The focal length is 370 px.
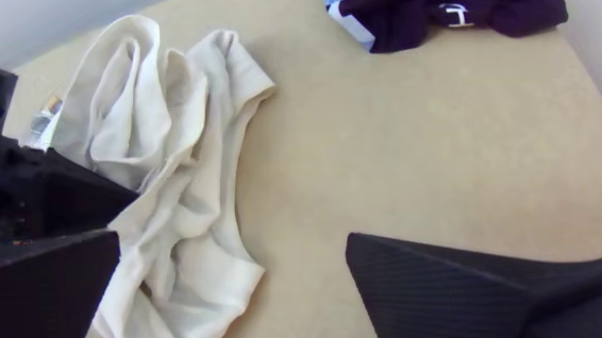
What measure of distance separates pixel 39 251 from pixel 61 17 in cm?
72.7

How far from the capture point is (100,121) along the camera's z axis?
0.243 metres

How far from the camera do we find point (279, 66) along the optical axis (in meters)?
0.340

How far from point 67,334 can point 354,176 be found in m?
0.227

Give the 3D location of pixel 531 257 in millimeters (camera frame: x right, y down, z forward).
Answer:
(162, 62, 211)

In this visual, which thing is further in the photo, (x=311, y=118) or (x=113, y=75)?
(x=311, y=118)

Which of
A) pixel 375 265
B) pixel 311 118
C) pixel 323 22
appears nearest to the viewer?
pixel 375 265

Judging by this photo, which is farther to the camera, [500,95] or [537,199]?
[500,95]

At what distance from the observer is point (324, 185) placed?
27.2 cm

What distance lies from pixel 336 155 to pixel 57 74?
0.434m

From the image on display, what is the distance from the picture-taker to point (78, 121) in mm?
240

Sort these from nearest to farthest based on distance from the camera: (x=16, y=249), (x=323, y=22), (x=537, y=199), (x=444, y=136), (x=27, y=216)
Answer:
(x=16, y=249), (x=27, y=216), (x=537, y=199), (x=444, y=136), (x=323, y=22)

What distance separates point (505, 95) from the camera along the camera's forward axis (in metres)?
0.273

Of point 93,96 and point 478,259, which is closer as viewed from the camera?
point 478,259

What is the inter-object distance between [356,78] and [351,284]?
0.175 metres

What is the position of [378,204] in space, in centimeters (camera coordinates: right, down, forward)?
(5.5, 2.5, 25.6)

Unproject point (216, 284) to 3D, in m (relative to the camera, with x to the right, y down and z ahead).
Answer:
(-0.057, 0.082, 0.245)

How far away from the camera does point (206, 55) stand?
0.968 ft

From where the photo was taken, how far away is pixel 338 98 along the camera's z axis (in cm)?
30.7

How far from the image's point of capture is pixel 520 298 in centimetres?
4.8

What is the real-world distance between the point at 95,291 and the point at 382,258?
2.99 inches

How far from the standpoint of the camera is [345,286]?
9.19 inches

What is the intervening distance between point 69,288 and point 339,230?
0.661 feet
